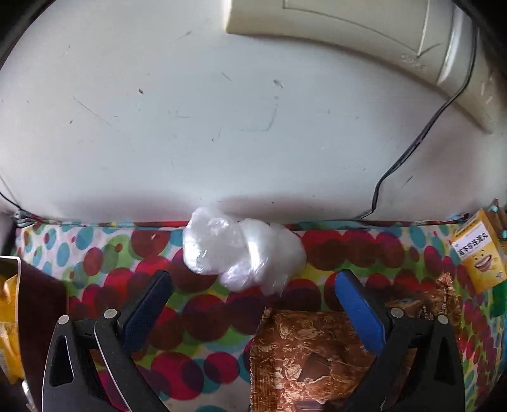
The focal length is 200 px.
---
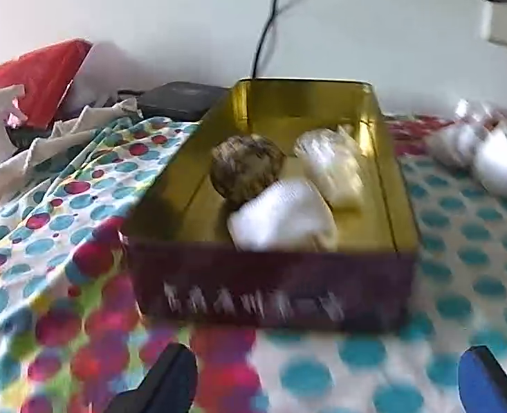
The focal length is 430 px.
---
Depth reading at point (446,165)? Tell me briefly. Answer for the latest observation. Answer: Approximately 38.2 cm.
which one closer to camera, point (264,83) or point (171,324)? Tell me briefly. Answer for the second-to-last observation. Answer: Looks like point (264,83).
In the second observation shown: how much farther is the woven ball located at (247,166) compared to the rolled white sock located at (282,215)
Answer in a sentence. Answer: It's 6.4 cm farther away.
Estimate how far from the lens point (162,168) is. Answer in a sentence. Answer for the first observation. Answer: The depth is 11.1 cm.
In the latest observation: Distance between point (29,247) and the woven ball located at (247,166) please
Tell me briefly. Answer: About 18.4 cm apart.
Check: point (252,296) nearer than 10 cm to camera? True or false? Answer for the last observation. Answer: false
